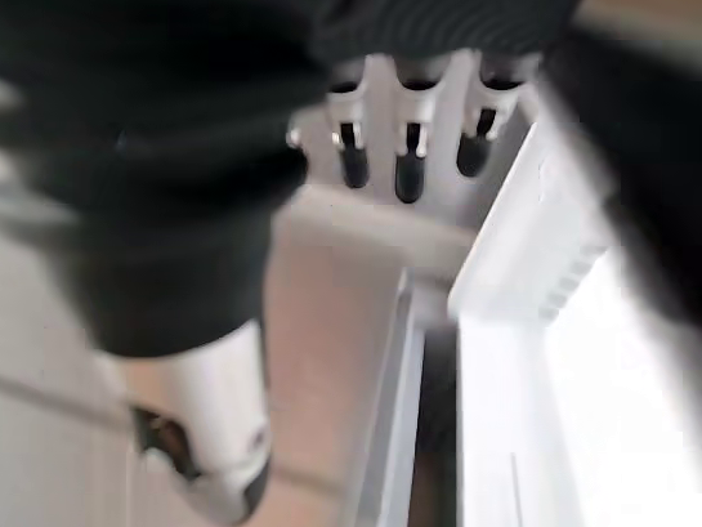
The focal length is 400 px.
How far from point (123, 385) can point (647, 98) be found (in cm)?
14.6

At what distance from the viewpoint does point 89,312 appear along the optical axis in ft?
0.22

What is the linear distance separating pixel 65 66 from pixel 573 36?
13.9cm

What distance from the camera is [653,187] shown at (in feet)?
0.37

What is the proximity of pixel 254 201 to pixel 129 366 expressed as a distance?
3.8cm

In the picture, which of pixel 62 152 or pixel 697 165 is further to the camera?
pixel 697 165

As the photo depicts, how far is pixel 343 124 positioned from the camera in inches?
7.13

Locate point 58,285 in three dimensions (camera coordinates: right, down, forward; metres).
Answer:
(-0.046, 0.004, 0.065)

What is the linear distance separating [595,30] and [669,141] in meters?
0.04

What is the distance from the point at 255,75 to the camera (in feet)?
0.18

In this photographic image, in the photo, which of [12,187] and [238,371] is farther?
[238,371]

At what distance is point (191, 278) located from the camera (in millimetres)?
66

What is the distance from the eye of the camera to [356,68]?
0.416 feet

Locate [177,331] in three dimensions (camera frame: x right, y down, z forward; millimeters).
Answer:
(-30, 12, 71)

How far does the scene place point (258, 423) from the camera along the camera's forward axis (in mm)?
87

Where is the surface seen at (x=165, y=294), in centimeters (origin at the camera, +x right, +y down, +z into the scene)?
(-3.0, 0.5, 6.7)

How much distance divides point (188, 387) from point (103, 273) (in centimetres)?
2.5

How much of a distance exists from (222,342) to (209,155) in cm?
3.3

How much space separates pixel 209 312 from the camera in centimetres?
7.1

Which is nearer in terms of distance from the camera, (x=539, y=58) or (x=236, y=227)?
(x=236, y=227)

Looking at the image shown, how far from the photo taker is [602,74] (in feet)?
0.40
